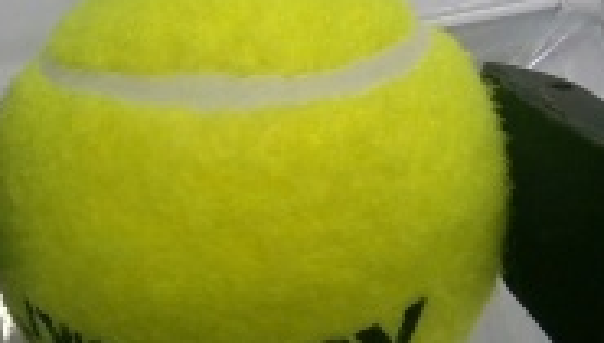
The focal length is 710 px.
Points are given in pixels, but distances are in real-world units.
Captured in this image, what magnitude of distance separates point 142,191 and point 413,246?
3.2 centimetres

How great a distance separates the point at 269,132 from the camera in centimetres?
7.8

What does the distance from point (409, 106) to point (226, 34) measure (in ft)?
0.076

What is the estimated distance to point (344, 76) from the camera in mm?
84

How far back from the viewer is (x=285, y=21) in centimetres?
8.5

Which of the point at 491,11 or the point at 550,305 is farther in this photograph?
the point at 491,11

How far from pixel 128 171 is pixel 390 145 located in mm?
30

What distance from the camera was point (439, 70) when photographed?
93 millimetres

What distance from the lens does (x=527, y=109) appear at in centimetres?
10.1

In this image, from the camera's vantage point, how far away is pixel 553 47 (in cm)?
16.9

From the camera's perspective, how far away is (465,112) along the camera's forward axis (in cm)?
9.4

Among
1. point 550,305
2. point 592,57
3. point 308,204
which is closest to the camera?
point 308,204

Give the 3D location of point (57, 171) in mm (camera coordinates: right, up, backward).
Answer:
(-30, 0, -82)

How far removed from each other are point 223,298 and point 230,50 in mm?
28

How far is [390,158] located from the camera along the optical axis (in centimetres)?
8.3

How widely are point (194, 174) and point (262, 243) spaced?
0.034ft

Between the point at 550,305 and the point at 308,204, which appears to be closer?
the point at 308,204

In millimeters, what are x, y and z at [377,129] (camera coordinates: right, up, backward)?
(8, 5, -82)

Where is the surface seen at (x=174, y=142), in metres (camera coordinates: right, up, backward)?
(-0.014, 0.003, -0.078)

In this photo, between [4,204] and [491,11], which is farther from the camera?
[491,11]

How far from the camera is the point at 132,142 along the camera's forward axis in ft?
0.258

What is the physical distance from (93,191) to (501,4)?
4.79 inches

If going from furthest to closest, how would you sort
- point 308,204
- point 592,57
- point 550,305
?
1. point 592,57
2. point 550,305
3. point 308,204
